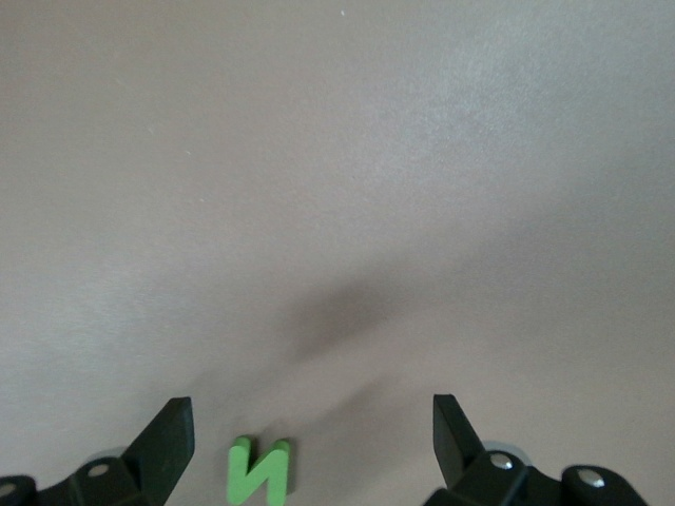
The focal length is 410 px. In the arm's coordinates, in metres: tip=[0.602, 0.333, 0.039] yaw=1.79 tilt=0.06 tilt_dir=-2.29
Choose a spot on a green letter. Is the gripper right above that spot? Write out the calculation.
Green letter: at (270, 468)
Where the gripper would land: (320, 366)
Gap right in the picture: about -0.026 m
Gap up in the picture: about -0.051 m
Picture right, in the arm's axes = (cos(yaw), sin(yaw)) = (cos(1.79), sin(1.79)) = (-0.217, 0.976)
Picture up, in the arm's axes = (-sin(yaw), cos(yaw)) = (-0.976, -0.217)
Move = gap right * picture right + gap up * picture up = -0.026 * (-0.217, 0.976) + (-0.051) * (-0.976, -0.217) = (0.055, -0.014) m
Target = tip + move = (0.602, 0.333) + (0.055, -0.014) = (0.657, 0.319) m
Distance to move = sqrt(0.055^2 + (-0.014)^2) = 0.057 m
Lined up (within 0.02 m)? 0.057 >= 0.02, so no
